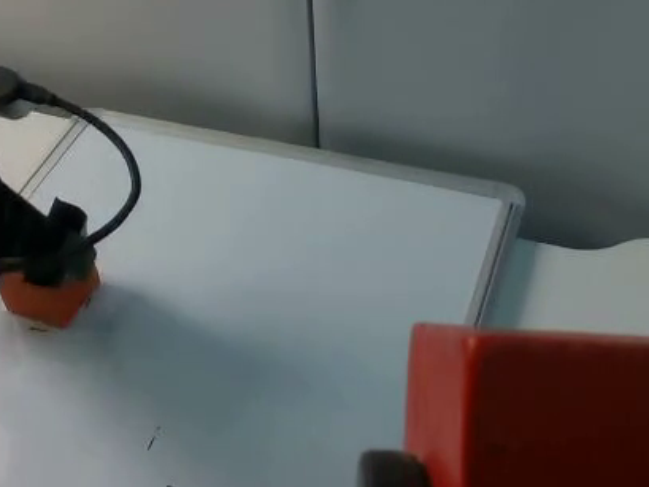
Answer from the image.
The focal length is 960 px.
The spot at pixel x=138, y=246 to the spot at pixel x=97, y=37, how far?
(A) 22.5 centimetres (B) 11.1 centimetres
A

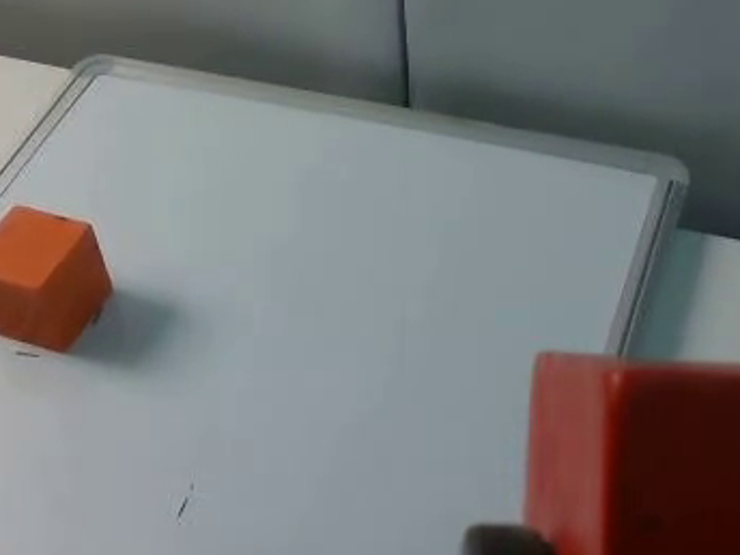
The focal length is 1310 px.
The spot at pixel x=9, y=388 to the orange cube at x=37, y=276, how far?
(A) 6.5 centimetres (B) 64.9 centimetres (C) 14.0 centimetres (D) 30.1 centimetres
A

